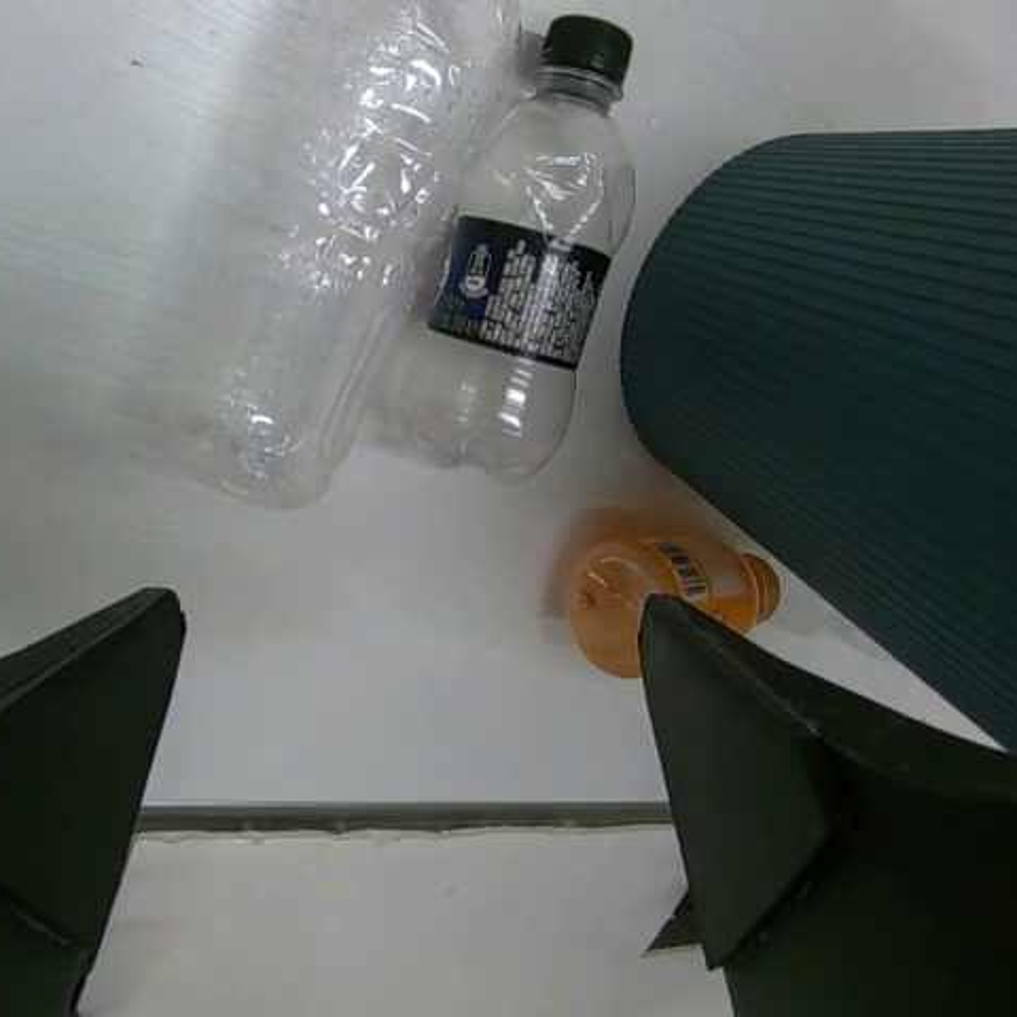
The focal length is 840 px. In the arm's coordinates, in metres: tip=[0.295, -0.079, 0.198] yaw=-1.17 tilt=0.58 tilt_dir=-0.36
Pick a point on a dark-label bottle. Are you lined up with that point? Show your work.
Dark-label bottle: pixel (513, 276)
Spot straight below the gripper: (211, 348)
Gap right in the picture ~ 0.092 m
Gap up in the picture ~ 0.028 m
Picture right, in the arm's axes = (cos(yaw), sin(yaw)) = (cos(-1.17), sin(-1.17)) = (0.390, -0.921)
Picture up, in the arm's axes = (-sin(yaw), cos(yaw)) = (0.921, 0.390)
Move = gap right * picture right + gap up * picture up = 0.092 * (0.390, -0.921) + 0.028 * (0.921, 0.390) = (0.062, -0.074) m
Goal = tip + move = (0.295, -0.079) + (0.062, -0.074) = (0.357, -0.153) m
Distance to move = sqrt(0.062**2 + (-0.074)**2) = 0.097 m
Lined up (within 0.02 m)? 0.097 >= 0.02, so no
